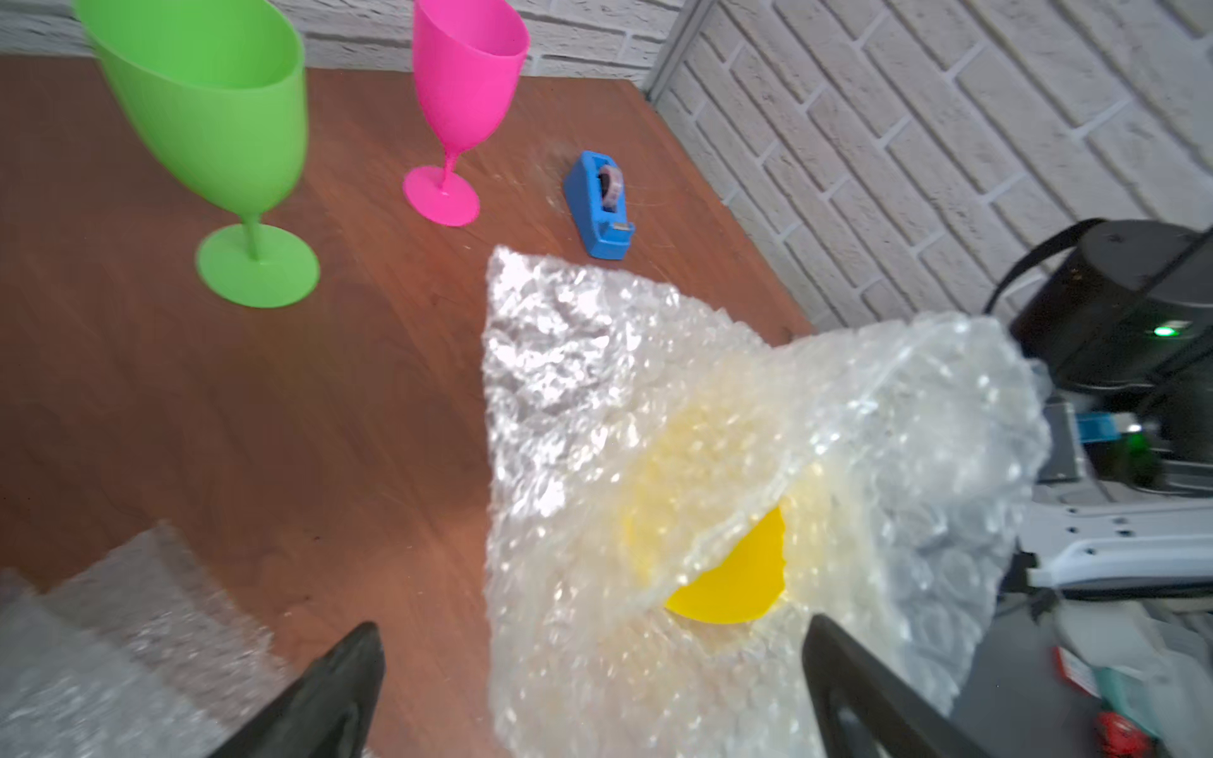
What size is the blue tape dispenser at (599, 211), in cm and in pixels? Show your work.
Physical size: about 12.3 cm
Edges: (585, 151), (611, 259)
Apparent size = sqrt((611 - 585)^2 + (259 - 151)^2) = 111 px
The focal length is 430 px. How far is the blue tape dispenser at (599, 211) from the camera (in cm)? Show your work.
Distance = focal length * physical size / apparent size = 430 * 12.3 / 111 = 47.6 cm
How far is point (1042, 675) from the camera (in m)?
0.57
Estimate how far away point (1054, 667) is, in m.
0.60
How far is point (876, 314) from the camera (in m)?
0.67
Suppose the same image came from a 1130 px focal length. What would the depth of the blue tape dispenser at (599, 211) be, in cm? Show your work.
Distance = focal length * physical size / apparent size = 1130 * 12.3 / 111 = 125.2 cm
